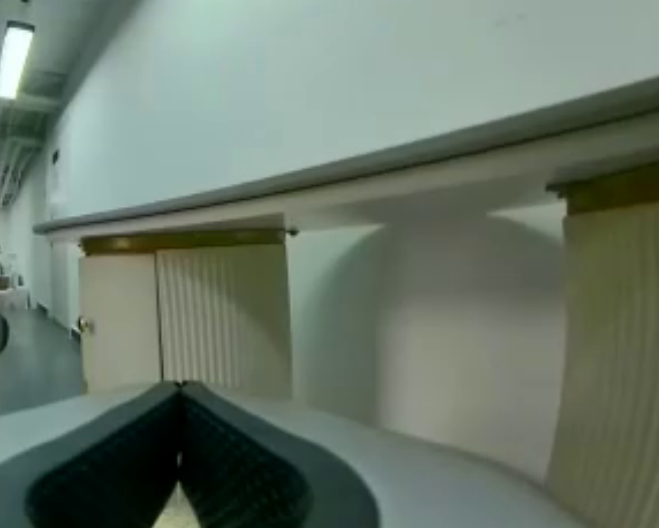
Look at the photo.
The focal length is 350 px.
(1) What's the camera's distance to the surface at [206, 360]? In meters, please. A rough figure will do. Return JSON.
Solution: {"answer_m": 0.5}
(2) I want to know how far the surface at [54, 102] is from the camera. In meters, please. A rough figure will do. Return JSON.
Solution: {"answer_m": 2.6}
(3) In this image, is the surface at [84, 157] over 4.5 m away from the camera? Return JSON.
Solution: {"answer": false}
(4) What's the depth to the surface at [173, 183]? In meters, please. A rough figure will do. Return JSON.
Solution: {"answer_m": 1.3}
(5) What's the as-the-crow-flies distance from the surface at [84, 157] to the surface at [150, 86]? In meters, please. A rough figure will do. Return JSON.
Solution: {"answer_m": 1.2}
